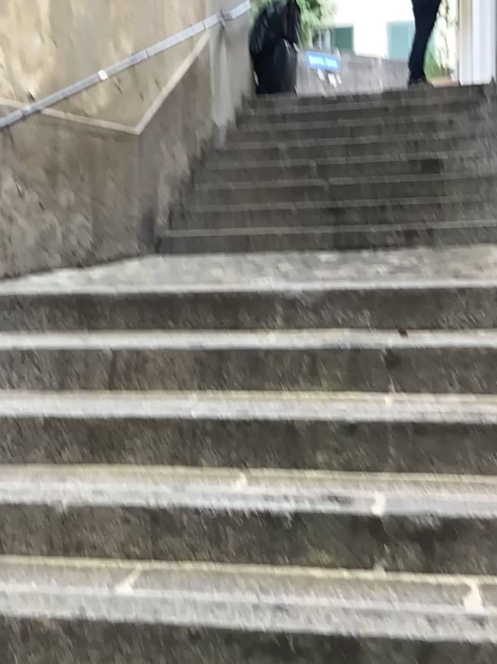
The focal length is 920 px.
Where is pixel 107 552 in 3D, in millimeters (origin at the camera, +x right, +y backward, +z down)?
(-364, -2397, 569)

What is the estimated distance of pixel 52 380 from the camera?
3020mm

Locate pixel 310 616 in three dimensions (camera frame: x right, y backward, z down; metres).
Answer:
(0.14, -2.08, 0.63)

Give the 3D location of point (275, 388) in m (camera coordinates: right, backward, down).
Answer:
(0.08, -2.82, 0.17)

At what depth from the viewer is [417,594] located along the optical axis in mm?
2145

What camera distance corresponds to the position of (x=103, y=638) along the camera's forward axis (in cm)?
209

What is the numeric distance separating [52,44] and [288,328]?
7.03ft

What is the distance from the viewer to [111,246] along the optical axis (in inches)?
184

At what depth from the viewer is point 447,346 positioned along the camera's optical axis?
286 centimetres

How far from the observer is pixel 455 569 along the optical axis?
221cm

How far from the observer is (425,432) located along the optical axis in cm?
256

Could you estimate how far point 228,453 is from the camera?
260cm

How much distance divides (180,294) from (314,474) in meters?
1.06

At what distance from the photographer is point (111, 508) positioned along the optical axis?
2.41 metres
